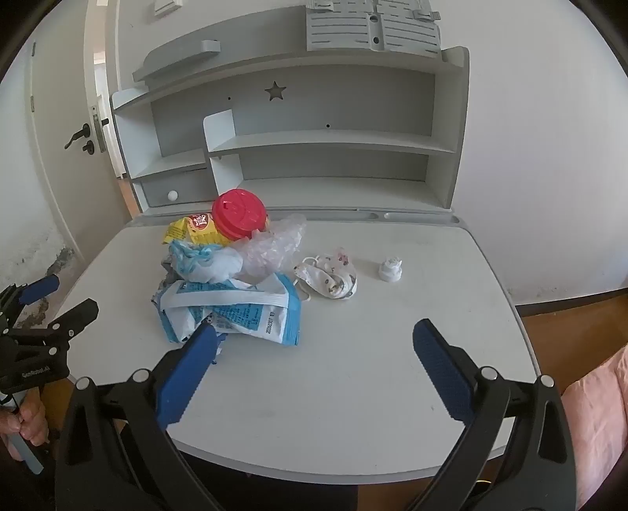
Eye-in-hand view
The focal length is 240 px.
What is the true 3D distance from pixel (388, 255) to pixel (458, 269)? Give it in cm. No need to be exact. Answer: 11 cm
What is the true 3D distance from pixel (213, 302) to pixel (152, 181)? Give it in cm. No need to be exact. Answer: 47 cm
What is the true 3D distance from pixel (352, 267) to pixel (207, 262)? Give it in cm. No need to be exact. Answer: 18 cm
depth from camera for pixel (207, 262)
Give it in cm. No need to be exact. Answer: 19 cm
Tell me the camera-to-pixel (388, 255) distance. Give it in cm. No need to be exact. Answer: 34 cm
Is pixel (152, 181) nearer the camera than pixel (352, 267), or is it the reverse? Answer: pixel (352, 267)
